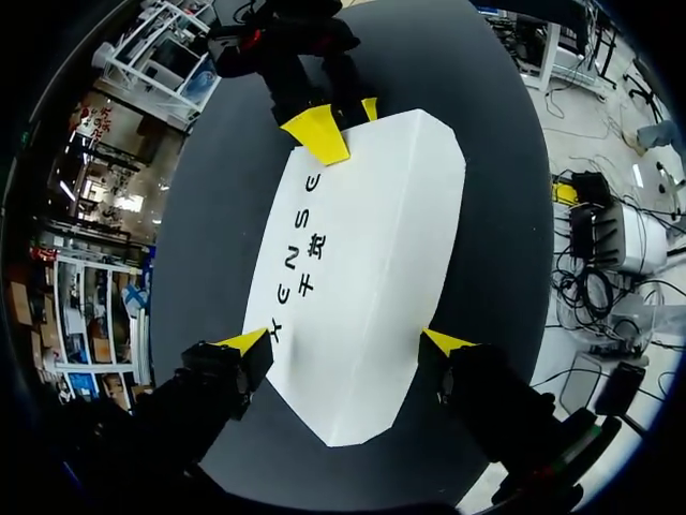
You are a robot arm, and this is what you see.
> depth of point (343, 358)
About 102 mm from the camera.
> Is point (293, 276) farther from the camera than point (166, 315)?
Nope
> Could you estimate how far point (345, 136) is from the camera?
It's 138 mm away.
> Along the viewing direction, how far away is point (321, 156)?
That's 128 mm.
> distance from camera to point (162, 281)?
377 mm or so.
> What depth would a depth sensor at the camera report for point (513, 230)?
Looks like 145 mm.
> Straight-line distance, point (513, 230) to point (166, 315)?
Close to 573 mm.
